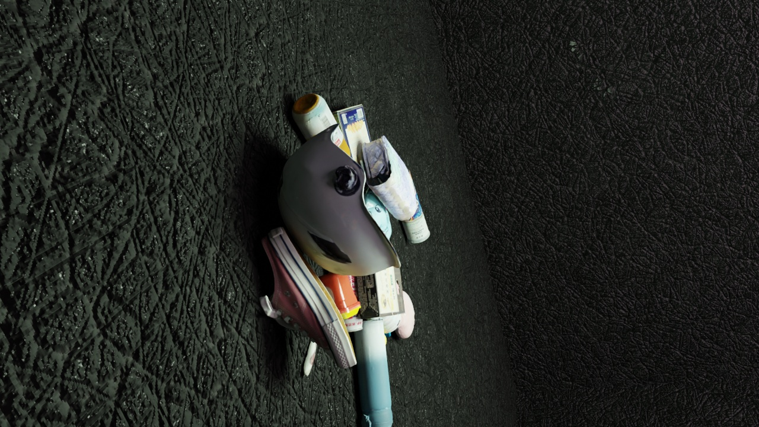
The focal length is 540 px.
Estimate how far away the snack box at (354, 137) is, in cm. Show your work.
Opposite edges: (340, 109), (362, 163)
Actual size ≈ 13.2 cm
Apparent size = √((362 - 340)² + (163 - 109)²) = 58 px
Distance from the camera = focal length × actual size / apparent size = 540 × 13.2 / 58 = 122.9 cm
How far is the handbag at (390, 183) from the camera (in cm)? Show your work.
Opposite edges: (367, 142), (412, 217)
Actual size ≈ 20.0 cm
Apparent size = √((412 - 367)² + (217 - 142)²) = 87 px
Distance from the camera = focal length × actual size / apparent size = 540 × 20.0 / 87 = 124.1 cm
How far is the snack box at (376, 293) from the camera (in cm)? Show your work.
Opposite edges: (376, 272), (383, 316)
Actual size ≈ 8.8 cm
Apparent size = √((383 - 376)² + (316 - 272)²) = 45 px
Distance from the camera = focal length × actual size / apparent size = 540 × 8.8 / 45 = 105.6 cm
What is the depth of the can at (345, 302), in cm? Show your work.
Opposite edges: (332, 273), (361, 330)
Actual size ≈ 12.3 cm
Apparent size = √((361 - 332)² + (330 - 273)²) = 64 px
Distance from the camera = focal length × actual size / apparent size = 540 × 12.3 / 64 = 103.8 cm
